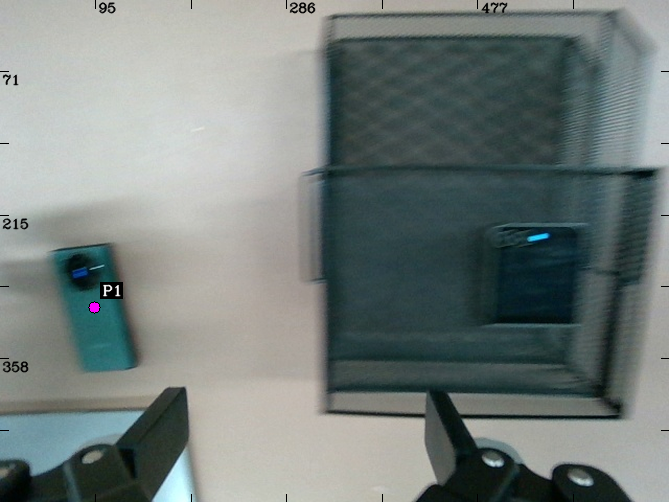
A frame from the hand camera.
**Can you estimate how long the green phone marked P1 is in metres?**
0.154

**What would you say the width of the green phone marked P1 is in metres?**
0.069

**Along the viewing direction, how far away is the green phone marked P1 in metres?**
0.475

